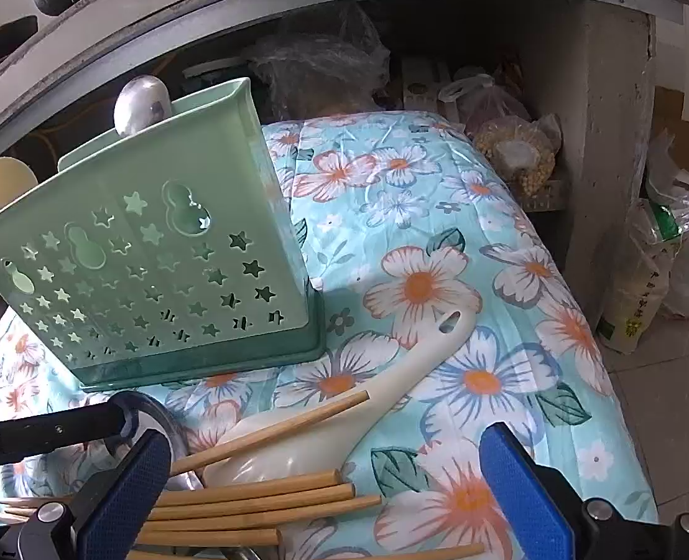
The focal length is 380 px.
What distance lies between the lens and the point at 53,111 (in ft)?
1.312

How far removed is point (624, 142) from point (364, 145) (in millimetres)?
419

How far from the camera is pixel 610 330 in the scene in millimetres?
676

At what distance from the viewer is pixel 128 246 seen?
0.155 m

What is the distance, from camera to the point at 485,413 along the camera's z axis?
0.156m

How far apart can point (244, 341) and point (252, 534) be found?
4.08 inches

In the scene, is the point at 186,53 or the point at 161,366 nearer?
the point at 161,366

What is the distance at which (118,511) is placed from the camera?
65mm

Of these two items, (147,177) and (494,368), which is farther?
(494,368)

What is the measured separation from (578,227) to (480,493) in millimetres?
556

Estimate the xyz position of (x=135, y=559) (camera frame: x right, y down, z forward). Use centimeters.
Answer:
(-10.0, 13.2, 12.6)

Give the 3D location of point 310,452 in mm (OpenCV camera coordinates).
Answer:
(-14, 74, 152)

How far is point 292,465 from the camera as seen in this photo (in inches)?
5.82

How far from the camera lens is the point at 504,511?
8.4cm

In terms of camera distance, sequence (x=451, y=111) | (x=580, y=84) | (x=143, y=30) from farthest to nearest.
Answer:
1. (x=451, y=111)
2. (x=580, y=84)
3. (x=143, y=30)

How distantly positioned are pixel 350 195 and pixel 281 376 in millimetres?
156

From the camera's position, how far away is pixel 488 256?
22.4 centimetres
